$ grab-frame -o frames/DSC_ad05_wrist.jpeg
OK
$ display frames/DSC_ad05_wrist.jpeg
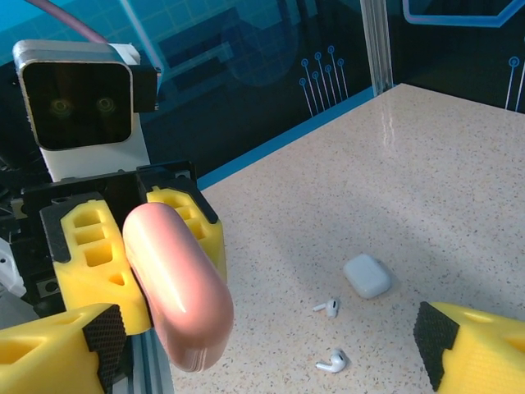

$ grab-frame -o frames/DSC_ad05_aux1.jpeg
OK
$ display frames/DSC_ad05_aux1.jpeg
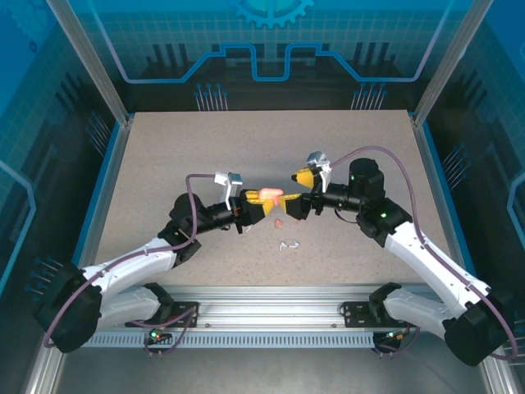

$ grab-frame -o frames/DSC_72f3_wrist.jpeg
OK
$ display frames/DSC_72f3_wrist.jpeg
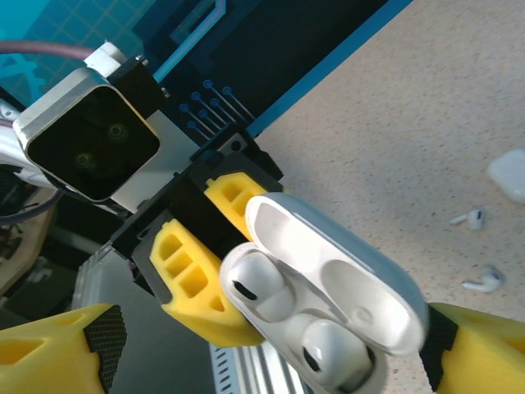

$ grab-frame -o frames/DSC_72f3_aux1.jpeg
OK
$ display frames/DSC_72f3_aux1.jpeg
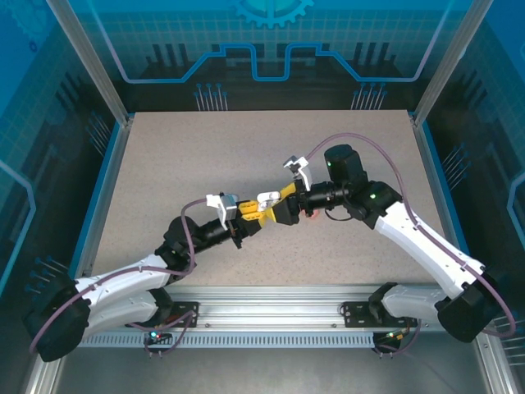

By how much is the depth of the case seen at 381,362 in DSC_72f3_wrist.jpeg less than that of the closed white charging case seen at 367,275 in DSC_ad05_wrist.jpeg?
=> 12.6 in
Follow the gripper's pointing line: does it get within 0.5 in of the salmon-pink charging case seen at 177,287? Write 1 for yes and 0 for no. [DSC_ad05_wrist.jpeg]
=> 0
